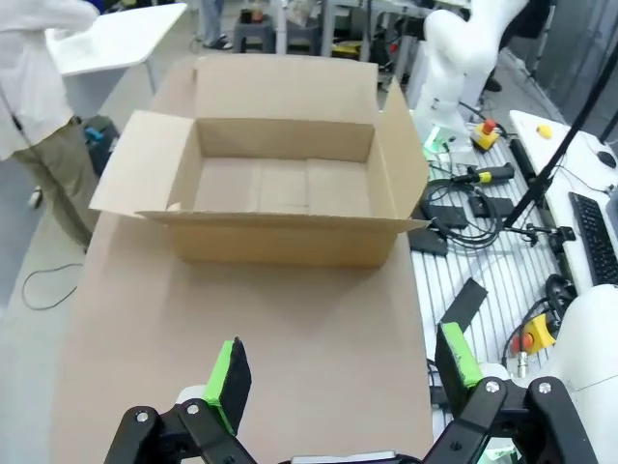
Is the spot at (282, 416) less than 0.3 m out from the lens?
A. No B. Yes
A.
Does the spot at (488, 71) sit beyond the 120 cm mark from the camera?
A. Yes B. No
B.
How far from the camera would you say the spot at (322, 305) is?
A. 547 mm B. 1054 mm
A.
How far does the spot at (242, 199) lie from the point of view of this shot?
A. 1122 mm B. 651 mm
B.
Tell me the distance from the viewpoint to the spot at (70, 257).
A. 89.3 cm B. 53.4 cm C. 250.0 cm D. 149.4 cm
D.
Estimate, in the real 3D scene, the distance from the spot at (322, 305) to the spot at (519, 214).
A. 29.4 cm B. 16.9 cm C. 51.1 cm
C.
